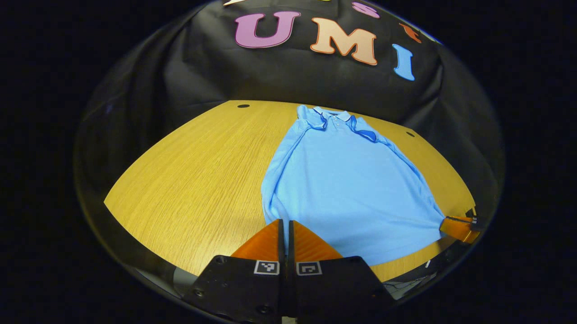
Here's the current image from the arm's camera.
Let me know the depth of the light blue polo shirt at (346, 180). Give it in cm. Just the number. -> 23.6
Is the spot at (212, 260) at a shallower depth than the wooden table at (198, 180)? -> Yes
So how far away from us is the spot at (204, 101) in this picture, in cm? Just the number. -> 57.8
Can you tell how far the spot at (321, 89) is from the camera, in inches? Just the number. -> 22.4
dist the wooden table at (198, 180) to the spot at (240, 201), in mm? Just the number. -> 90
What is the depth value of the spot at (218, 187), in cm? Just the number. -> 20.3
